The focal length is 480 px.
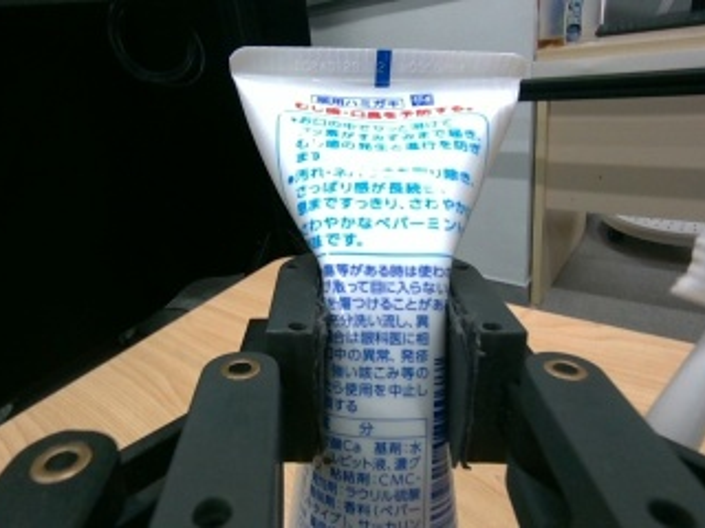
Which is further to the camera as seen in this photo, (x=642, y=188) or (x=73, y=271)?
(x=642, y=188)

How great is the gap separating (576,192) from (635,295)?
0.413 meters

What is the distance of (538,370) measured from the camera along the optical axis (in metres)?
0.072

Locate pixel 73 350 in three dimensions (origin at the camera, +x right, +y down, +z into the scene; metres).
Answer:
(-0.640, 0.200, 1.069)

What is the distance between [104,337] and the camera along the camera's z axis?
113.1 centimetres

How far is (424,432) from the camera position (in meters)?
0.088

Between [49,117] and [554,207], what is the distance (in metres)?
1.261

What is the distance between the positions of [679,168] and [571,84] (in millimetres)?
460

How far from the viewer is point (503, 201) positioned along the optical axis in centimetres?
139.8

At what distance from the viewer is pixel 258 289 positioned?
0.545m

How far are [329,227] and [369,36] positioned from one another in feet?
4.896

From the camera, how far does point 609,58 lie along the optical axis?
1.083 m

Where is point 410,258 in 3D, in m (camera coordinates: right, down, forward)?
(0.011, -0.001, 0.090)

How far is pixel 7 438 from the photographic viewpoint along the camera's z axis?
367mm

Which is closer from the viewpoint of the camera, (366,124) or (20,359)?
(366,124)

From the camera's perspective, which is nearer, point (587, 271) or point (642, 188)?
point (642, 188)

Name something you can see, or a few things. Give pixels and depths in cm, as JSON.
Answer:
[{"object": "white toothpaste tube", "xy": [380, 199], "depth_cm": 9.1}]

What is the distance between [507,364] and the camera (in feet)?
0.251
